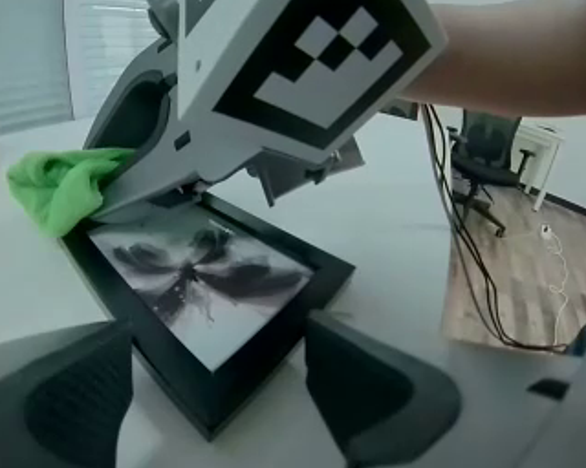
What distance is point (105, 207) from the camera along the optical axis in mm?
124

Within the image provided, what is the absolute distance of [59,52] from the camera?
0.307 meters

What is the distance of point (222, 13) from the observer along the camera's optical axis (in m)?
0.059

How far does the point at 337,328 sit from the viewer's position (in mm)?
70

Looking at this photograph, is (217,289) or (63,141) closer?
(217,289)

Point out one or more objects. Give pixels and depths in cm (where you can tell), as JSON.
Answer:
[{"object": "cloth", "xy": [63, 189], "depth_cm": 11.0}, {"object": "floor", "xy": [504, 293]}]

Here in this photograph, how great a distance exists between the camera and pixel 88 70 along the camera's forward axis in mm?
371

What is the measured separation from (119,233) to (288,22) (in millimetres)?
152

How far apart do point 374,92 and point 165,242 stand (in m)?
0.135

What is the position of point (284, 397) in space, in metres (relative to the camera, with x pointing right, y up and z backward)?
(-0.001, -0.065, -0.107)

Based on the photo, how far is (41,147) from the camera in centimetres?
25.2

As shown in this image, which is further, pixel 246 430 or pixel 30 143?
pixel 30 143

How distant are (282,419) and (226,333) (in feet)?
0.134

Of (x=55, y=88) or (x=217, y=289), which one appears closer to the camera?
(x=217, y=289)

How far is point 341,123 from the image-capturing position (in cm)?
10.5

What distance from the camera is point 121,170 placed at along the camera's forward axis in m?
0.121

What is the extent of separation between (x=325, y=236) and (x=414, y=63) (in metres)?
0.129

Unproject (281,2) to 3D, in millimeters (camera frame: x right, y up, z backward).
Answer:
(0, 56, -53)
